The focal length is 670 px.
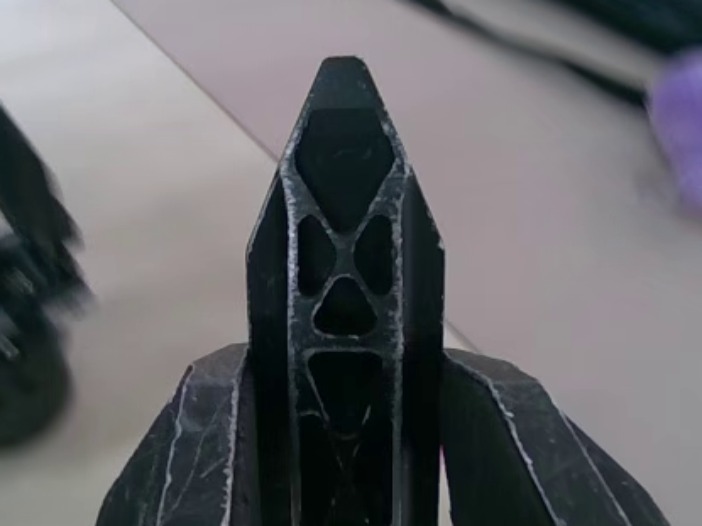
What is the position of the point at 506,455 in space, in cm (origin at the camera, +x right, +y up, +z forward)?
(1.6, -2.0, 6.9)

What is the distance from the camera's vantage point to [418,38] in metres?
0.391

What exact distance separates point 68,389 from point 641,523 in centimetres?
20.2

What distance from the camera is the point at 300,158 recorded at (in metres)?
0.088

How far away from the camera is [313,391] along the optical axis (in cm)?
8.4

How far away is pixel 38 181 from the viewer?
0.601 feet

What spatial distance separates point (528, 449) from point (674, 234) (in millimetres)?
289

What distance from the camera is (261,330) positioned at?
0.278ft

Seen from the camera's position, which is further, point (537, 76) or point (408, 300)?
point (537, 76)

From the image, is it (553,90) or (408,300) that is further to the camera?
(553,90)

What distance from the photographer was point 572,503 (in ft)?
0.207

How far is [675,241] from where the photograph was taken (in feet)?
1.048

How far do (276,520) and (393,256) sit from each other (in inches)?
1.47

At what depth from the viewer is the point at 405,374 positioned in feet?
0.283

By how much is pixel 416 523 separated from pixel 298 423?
0.072ft

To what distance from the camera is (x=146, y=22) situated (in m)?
0.361

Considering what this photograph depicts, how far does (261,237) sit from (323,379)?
20 mm

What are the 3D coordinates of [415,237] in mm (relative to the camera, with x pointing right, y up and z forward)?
(8, 3, 87)

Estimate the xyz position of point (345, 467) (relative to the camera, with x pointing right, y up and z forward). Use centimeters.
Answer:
(-0.1, -2.6, 8.4)
